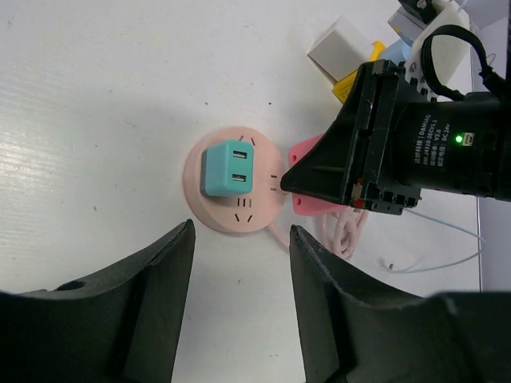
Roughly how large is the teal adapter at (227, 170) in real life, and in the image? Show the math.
True span ≈ 4.3 cm
Edge pixels: (227, 140), (227, 196)
Apparent span = 196 - 140 = 56 px
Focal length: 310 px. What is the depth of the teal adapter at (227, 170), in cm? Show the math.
Depth = focal length * true span / apparent span = 310 * 4.3 / 56 = 23.8 cm
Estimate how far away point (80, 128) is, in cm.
24.6
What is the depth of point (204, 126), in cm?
30.5
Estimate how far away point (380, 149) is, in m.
0.193
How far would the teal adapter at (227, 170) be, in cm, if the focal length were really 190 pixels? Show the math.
Depth = focal length * true span / apparent span = 190 * 4.3 / 56 = 14.6 cm
